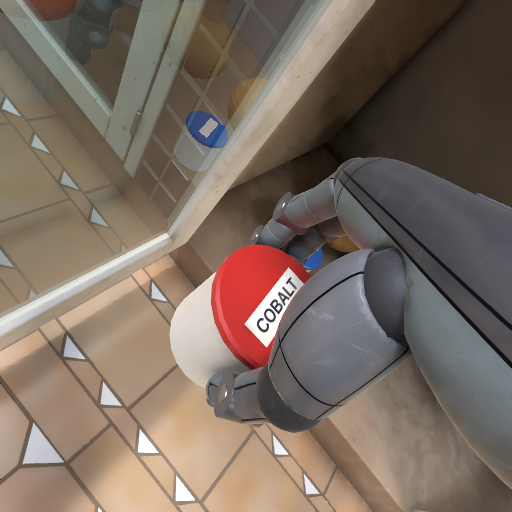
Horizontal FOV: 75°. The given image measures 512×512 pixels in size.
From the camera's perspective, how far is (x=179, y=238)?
43.2 cm

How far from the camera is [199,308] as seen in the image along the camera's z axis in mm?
178

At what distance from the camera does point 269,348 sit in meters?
0.163

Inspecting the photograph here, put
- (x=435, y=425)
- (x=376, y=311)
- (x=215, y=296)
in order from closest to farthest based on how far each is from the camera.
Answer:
1. (x=376, y=311)
2. (x=215, y=296)
3. (x=435, y=425)

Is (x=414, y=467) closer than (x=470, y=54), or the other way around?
(x=414, y=467)

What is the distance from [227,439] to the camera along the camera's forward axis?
1.541 feet

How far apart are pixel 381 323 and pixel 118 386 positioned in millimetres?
429

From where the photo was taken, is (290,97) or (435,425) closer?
(290,97)

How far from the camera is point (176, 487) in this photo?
0.411 metres

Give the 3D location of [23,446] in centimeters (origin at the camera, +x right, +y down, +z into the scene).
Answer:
(-24.9, 20.4, 35.5)

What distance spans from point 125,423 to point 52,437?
0.078 meters

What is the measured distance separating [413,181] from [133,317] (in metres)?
0.453

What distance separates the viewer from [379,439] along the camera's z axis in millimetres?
526

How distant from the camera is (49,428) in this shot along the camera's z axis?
0.372 metres

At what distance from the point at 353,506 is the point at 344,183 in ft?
1.960

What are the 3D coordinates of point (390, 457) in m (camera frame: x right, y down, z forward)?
(0.212, 0.317, 0.521)

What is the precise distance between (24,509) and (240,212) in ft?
1.535

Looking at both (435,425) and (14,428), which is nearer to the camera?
(14,428)

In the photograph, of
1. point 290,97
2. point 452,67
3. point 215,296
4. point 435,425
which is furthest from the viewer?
point 452,67

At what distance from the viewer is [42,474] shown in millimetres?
352

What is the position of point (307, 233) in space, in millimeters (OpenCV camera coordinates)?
(32, -14, 208)

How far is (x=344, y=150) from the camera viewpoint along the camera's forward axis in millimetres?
861

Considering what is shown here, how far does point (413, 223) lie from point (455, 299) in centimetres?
2.6
